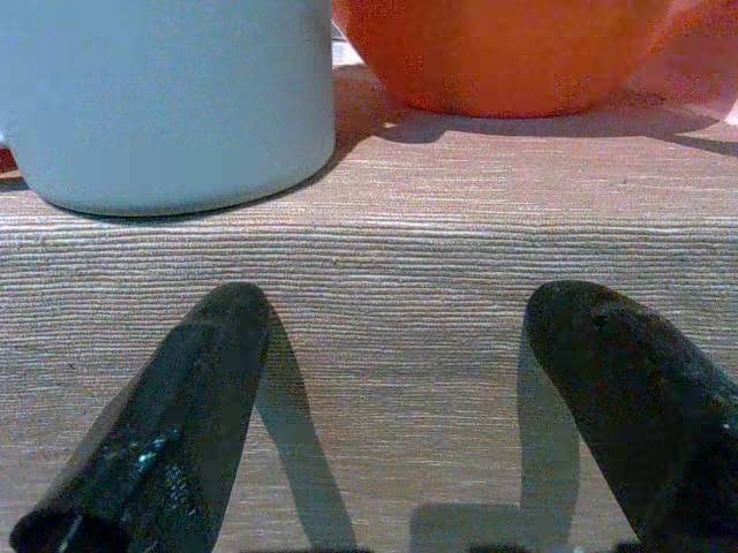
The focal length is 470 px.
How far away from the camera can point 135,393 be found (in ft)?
0.207

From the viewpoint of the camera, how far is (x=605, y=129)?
0.165m

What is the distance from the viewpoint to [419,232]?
0.100 m

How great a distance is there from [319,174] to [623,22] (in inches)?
3.89

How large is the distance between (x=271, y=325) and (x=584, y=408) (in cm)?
6.7

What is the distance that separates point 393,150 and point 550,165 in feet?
0.149

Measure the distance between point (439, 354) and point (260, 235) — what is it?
50 millimetres

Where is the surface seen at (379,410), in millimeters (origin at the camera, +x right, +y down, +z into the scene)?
(3, 36, 119)

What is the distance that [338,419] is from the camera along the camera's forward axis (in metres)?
0.120

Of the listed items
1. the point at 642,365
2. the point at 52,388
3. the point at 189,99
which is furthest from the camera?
the point at 52,388

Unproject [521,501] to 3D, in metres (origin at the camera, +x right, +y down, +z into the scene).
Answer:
(0.045, 0.068, 0.135)

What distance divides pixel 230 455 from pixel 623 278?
8.9 centimetres

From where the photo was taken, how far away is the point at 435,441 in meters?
0.124

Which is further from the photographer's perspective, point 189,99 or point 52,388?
point 52,388

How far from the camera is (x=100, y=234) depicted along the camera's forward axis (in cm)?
9.9

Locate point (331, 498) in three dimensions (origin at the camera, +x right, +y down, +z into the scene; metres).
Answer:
(-0.010, 0.066, 0.134)

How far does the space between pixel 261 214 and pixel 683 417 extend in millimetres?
84

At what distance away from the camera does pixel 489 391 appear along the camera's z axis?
0.382ft

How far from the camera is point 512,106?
0.167 metres

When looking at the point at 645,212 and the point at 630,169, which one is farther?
the point at 630,169

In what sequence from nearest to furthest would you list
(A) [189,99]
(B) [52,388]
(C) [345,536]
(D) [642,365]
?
(D) [642,365] → (A) [189,99] → (B) [52,388] → (C) [345,536]

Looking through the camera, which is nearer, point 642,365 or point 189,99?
point 642,365

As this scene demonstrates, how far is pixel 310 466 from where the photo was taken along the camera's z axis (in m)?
0.127
